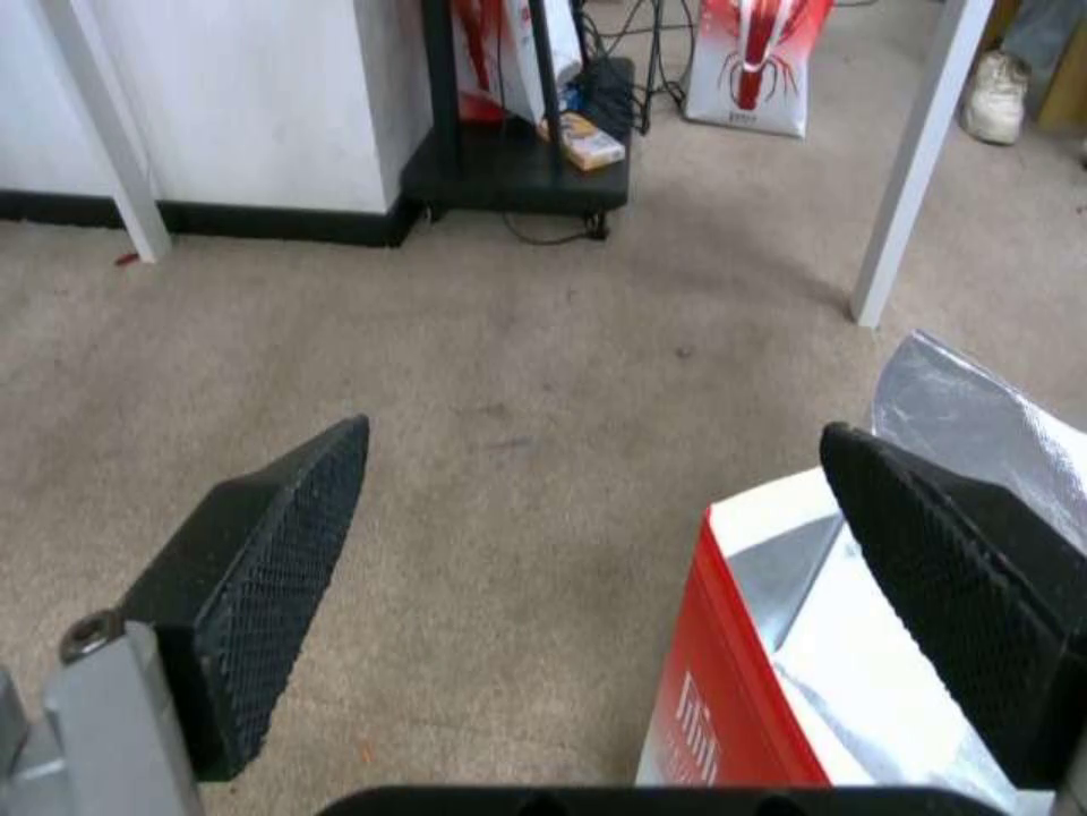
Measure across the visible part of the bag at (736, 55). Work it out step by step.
Real size ≈ 25.2 cm
Edges: (696, 48), (806, 67)
Size in pixels = √((806 − 696)² + (67 − 48)²) = 112 px
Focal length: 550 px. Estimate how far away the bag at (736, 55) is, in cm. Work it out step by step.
Distance from the camera = focal length × real size ÷ size in pixels = 550 × 25.2 ÷ 112 = 123.8 cm
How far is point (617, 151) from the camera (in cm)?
102.8
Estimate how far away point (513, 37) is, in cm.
96.3
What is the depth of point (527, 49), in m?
0.968
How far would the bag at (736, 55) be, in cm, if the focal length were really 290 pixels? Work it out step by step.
Distance from the camera = focal length × real size ÷ size in pixels = 290 × 25.2 ÷ 112 = 65.2 cm
